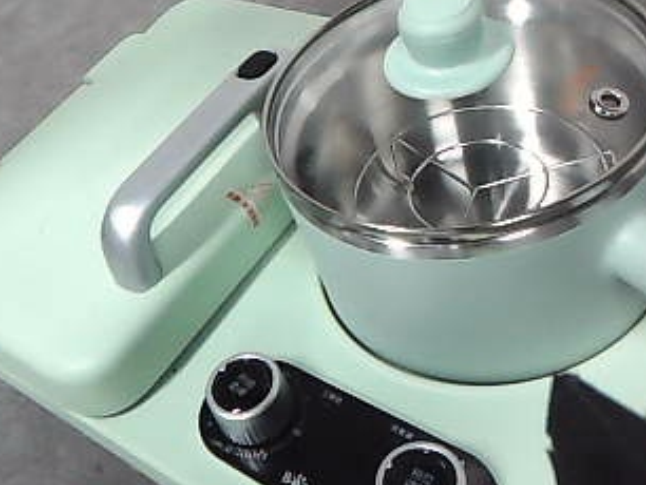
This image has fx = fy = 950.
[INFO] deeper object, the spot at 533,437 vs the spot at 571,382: the spot at 533,437
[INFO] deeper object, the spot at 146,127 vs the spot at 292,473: the spot at 146,127
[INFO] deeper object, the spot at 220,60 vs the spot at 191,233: the spot at 220,60
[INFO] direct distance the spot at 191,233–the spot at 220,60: 0.13m
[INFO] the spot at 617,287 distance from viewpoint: 0.36m
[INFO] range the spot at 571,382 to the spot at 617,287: 0.25m
